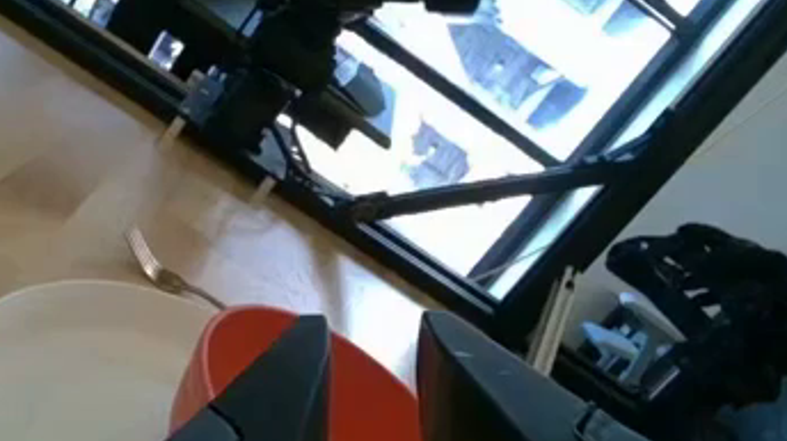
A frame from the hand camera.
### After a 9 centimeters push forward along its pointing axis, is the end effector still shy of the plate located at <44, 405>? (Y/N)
Y

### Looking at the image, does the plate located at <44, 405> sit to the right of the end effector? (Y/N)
N

